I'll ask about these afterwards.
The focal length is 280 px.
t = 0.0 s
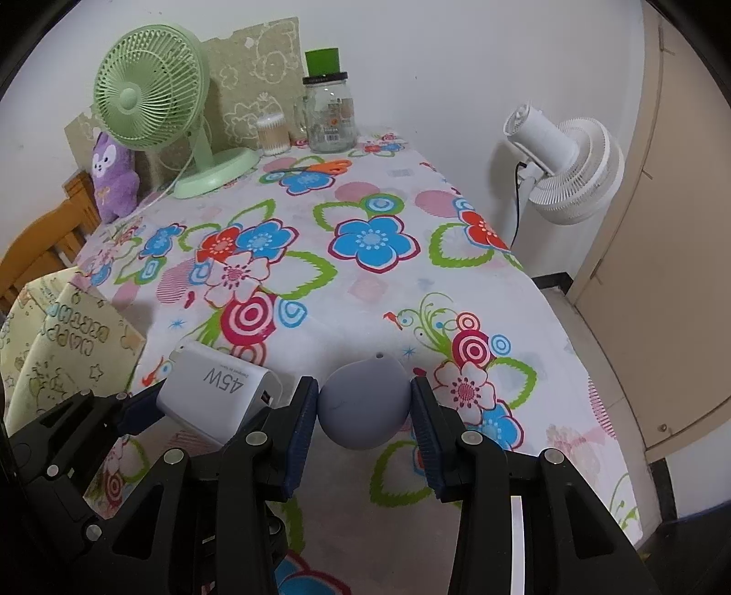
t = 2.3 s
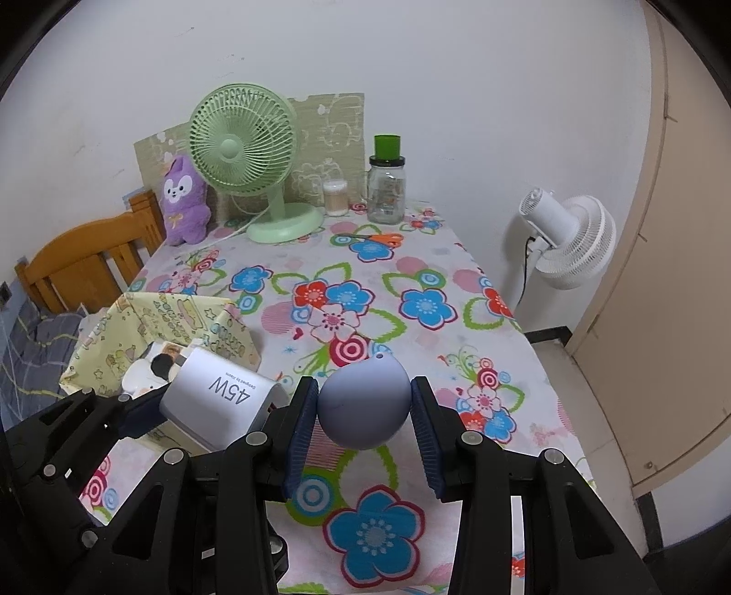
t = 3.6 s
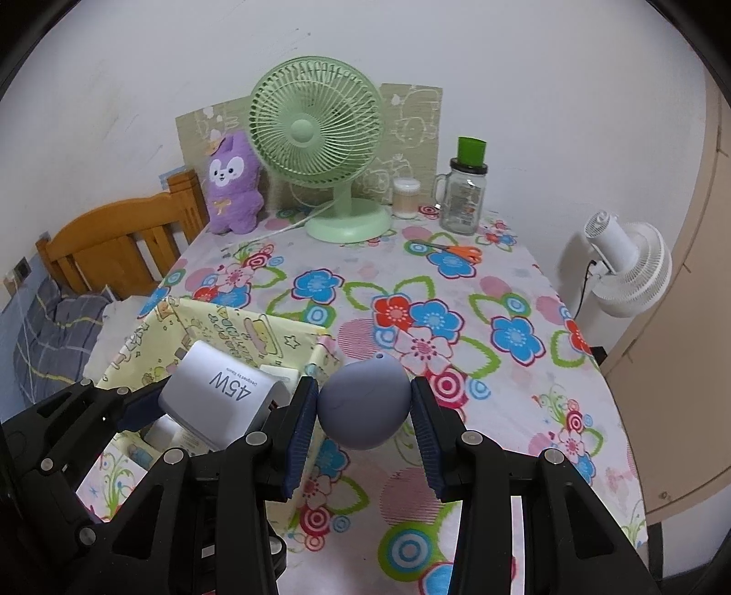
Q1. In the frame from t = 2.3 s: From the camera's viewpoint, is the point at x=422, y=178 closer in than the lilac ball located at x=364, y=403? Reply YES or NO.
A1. NO

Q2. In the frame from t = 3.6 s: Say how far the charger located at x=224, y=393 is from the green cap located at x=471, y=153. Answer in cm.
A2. approximately 49.5 cm

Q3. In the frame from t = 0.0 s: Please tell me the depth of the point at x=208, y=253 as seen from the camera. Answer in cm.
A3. approximately 26.2 cm

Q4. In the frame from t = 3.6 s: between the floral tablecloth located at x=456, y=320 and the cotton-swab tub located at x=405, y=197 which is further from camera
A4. the cotton-swab tub

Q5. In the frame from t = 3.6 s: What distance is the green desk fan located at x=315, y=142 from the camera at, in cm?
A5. approximately 32.9 cm

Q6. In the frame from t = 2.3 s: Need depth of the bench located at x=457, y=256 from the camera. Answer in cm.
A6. approximately 47.7 cm

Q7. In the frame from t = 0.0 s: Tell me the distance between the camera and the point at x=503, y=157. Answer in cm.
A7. approximately 59.3 cm

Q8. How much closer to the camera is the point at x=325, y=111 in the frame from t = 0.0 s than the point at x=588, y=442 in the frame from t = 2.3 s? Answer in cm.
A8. 47.1 cm

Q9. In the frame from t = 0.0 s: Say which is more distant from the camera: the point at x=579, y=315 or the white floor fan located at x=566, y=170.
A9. the point at x=579, y=315

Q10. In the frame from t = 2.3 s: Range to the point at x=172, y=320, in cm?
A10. approximately 28.2 cm

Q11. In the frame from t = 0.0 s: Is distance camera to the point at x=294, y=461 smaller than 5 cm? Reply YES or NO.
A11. NO

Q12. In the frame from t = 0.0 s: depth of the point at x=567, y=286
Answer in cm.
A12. approximately 106.7 cm

